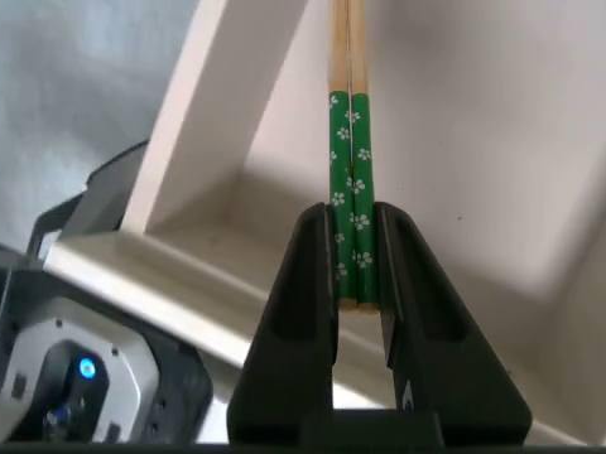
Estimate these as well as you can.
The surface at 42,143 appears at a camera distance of 0.890 meters.
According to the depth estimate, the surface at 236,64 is 0.308 meters from the camera.
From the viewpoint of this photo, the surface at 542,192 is 0.354 meters away.
